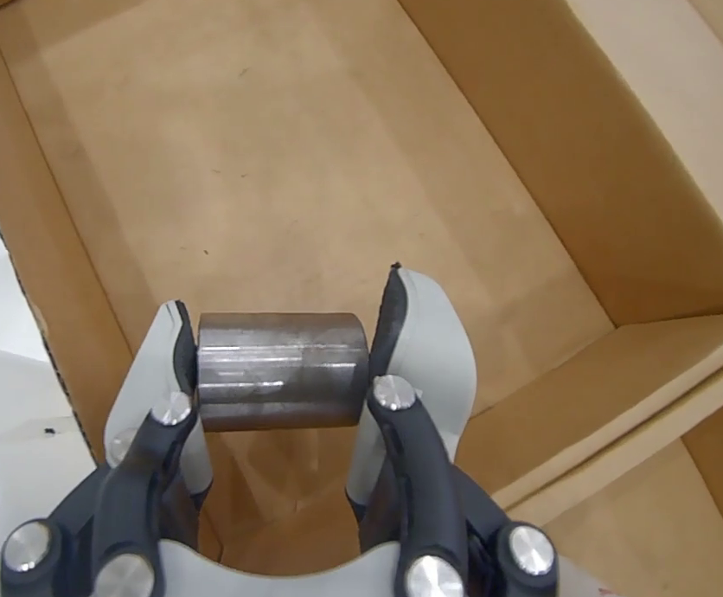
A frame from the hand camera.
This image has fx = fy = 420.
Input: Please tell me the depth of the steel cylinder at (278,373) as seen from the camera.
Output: 0.107 m.
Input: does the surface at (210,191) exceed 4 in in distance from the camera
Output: Yes.
